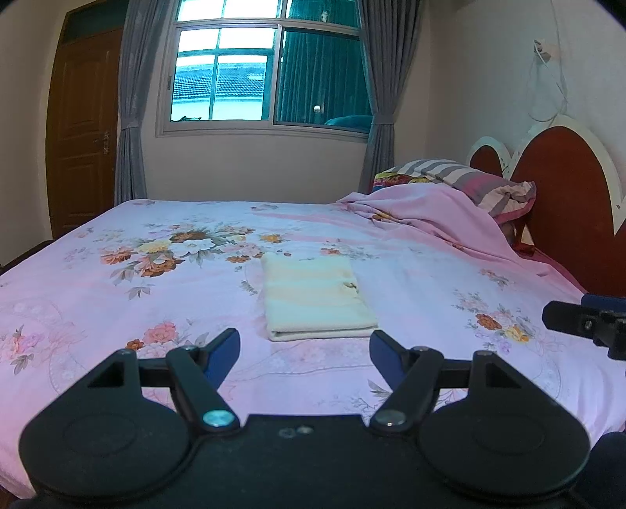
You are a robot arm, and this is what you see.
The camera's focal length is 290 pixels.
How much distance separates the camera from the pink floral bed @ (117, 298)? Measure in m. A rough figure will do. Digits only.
0.49
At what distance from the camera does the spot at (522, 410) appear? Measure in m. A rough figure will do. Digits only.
0.05
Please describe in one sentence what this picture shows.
A black two-fingered gripper is positioned in front of a bed with floral bedding in a bedroom, with a folded cloth lying on the bed.
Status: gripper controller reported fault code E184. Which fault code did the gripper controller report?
The gripper controller reported fault code E184.
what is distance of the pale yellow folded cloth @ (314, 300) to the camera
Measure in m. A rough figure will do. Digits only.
0.53
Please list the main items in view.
Bed, folded cloth, pillow, headboard, window, curtains, door, gripper
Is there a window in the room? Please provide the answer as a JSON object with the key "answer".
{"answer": "yes"}
